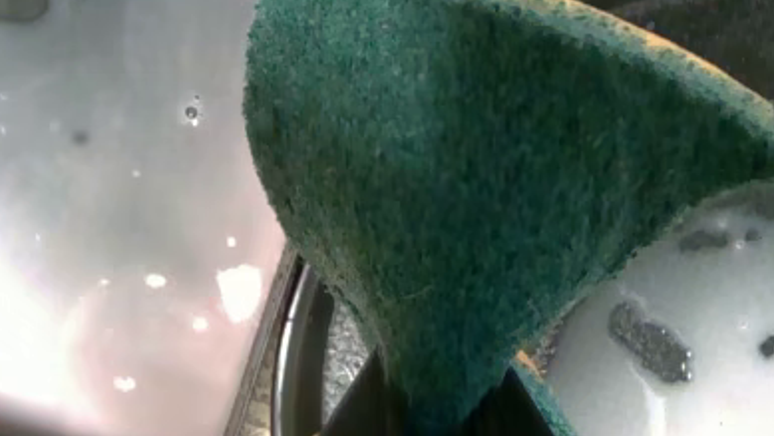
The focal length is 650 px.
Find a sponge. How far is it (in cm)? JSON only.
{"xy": [492, 134], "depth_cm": 6.9}
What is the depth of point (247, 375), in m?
0.249
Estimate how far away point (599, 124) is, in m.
0.069
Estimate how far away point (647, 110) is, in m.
0.069
